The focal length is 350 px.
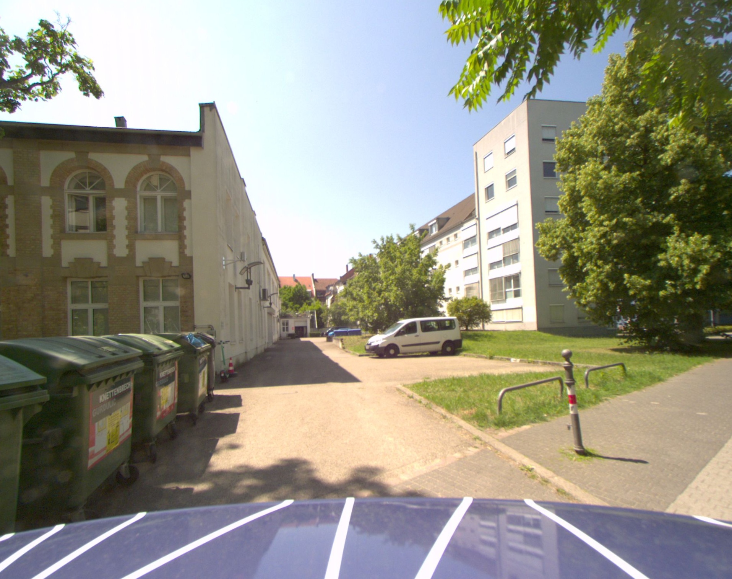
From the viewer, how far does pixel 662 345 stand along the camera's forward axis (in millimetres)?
15113

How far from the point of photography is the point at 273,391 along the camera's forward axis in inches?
337

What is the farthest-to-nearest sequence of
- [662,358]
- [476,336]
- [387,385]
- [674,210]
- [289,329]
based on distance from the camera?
[289,329] → [476,336] → [674,210] → [662,358] → [387,385]

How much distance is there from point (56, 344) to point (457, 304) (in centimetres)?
2805

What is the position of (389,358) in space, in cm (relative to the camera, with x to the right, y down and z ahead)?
(109, 331, 1642)

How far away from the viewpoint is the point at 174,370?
181 inches

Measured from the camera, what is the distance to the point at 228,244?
45.3ft

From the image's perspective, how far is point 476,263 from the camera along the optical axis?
37.7 metres

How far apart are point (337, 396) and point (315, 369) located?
19.2 ft

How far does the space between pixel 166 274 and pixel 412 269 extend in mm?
21662

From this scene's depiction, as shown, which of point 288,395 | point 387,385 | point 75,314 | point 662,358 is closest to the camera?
point 288,395

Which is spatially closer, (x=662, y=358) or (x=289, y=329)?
(x=662, y=358)

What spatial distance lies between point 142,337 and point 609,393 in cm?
1254

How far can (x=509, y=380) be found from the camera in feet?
26.6

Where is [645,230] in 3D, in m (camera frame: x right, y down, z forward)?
(10.65, -2.15, 14.13)

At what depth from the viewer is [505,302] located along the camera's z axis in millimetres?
33511

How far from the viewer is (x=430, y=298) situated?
24631mm

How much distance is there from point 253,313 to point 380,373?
10.5m

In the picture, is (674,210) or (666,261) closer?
(666,261)

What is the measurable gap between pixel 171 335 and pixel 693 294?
18.2m

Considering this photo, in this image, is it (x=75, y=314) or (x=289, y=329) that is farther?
(x=289, y=329)

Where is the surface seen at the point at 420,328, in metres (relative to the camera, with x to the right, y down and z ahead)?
(2.61, 1.94, 17.11)

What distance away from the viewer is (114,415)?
298 centimetres
